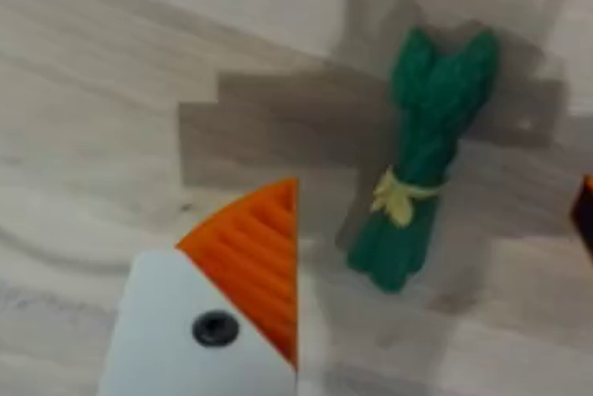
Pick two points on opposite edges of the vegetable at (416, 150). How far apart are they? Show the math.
True size ≈ 9.1 cm
Edges: (371, 278), (452, 53)
Apparent size = √((452 − 371)² + (278 − 53)²) = 239 px
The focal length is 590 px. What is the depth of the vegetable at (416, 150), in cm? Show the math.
Depth = focal length × true size ÷ apparent size = 590 × 9.1 ÷ 239 = 22.5 cm
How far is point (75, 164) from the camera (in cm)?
22.7
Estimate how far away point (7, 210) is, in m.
0.234
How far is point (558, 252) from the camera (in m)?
0.245
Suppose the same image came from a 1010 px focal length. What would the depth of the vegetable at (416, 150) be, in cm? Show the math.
Depth = focal length × true size ÷ apparent size = 1010 × 9.1 ÷ 239 = 38.5 cm
